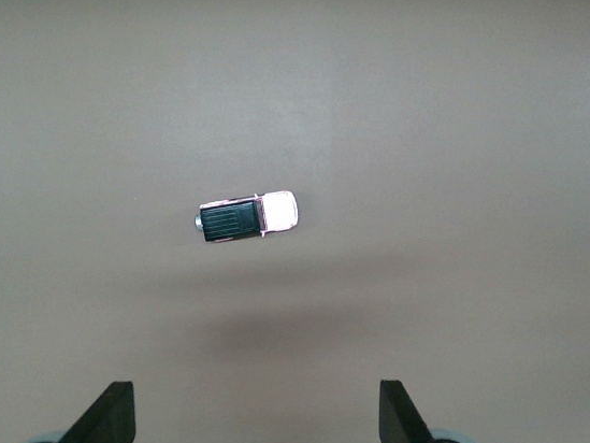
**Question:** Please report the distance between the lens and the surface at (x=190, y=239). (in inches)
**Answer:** Roughly 22.4 in from the viewpoint.

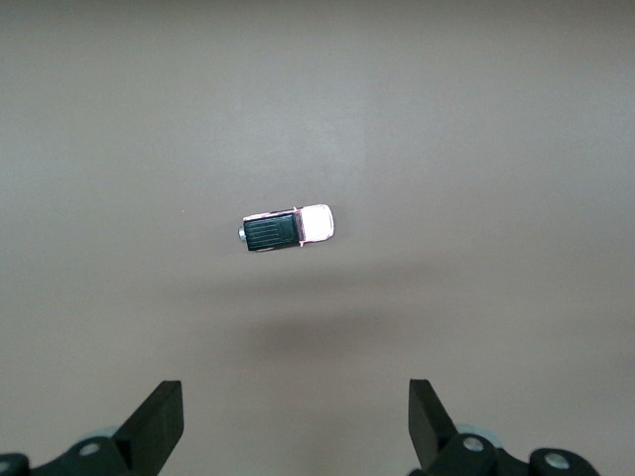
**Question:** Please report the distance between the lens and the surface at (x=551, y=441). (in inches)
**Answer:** Roughly 24.3 in from the viewpoint.

